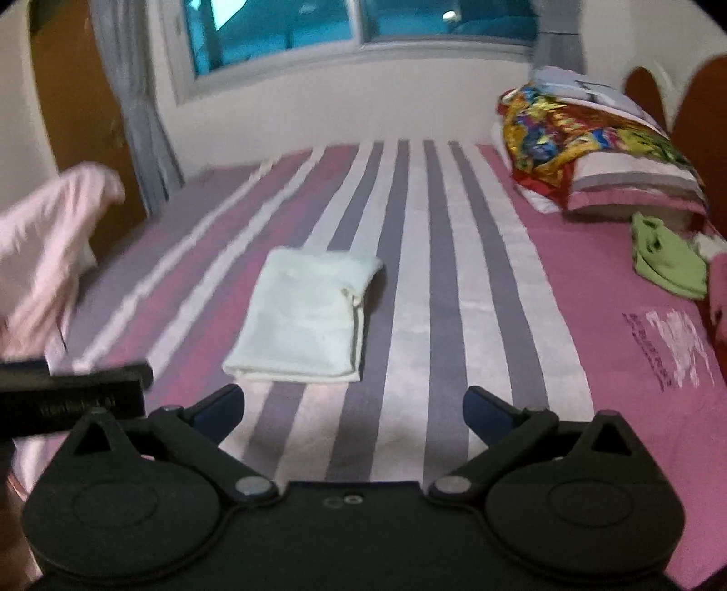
Operator: What's the depth of the spot at (420, 244) in this frame (centimetres)? A rough figure will do. Number only.
Robot: 65
Operator: Depth to the spot at (536, 422), please. (in centimetres) A rough figure will do. Number only.
Robot: 8
Operator: Which is further off, the spot at (599, 216) or the spot at (624, 303)?
Robot: spot at (599, 216)
Operator: dist the spot at (536, 422) to the spot at (599, 216) (centimetres)? A rough figure will do. Number only.
Robot: 85
Operator: Roughly how far is the spot at (249, 32) from the spot at (204, 235) in the actual scene (centimetres)? A rough figure will do. Number only.
Robot: 111
Operator: From the camera, how far is the spot at (249, 32) (centimetres)? A rough figure will do. Number only.
Robot: 111
